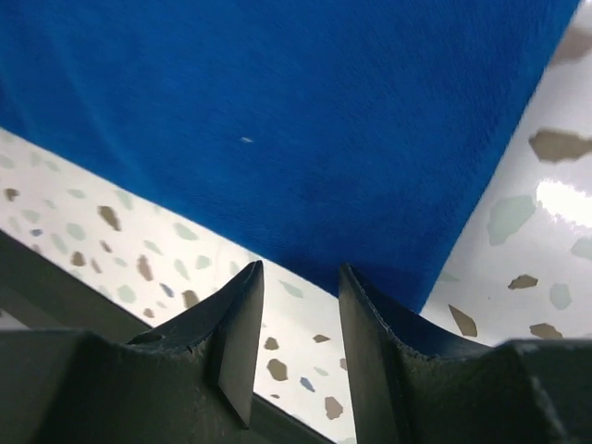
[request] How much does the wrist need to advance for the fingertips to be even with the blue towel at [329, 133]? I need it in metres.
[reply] 0.037 metres
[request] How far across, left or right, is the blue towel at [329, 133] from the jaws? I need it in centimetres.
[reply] 1.2 centimetres to the right
